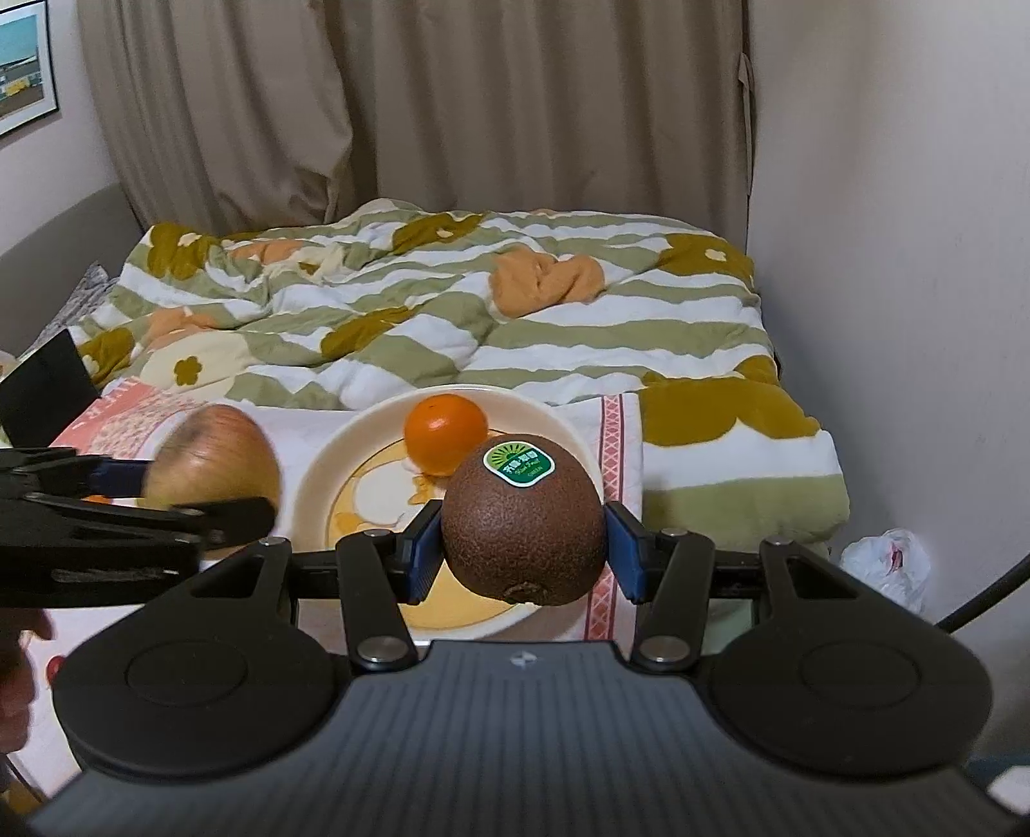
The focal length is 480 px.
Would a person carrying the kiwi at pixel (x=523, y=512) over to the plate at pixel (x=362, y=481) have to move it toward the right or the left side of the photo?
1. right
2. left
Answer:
2
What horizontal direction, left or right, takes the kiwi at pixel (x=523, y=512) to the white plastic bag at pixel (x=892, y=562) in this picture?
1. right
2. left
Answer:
1
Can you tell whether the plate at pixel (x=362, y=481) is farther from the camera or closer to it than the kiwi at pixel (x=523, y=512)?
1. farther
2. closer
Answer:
1
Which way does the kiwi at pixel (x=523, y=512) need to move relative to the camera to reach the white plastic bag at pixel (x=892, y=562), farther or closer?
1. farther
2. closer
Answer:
1
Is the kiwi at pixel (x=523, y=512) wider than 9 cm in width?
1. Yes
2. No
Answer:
2
